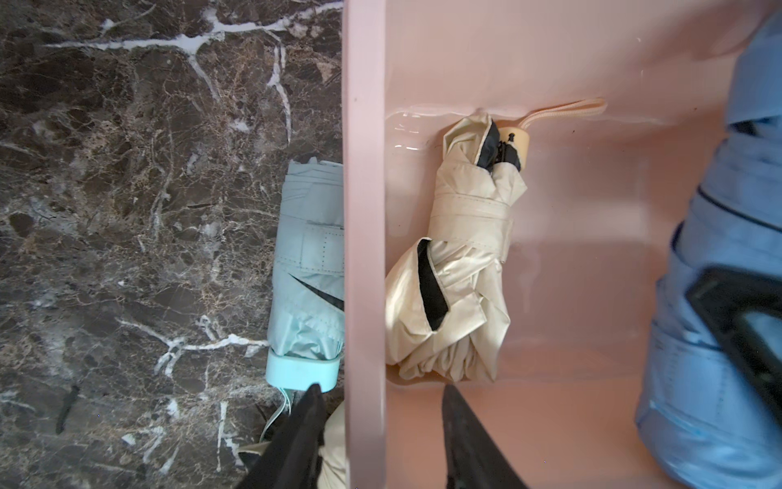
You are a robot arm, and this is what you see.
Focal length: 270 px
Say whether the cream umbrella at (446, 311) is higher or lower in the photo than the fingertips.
higher
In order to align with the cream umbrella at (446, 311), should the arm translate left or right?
right
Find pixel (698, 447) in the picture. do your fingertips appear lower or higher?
higher
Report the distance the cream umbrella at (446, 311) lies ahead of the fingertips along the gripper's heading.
about 6.5 cm
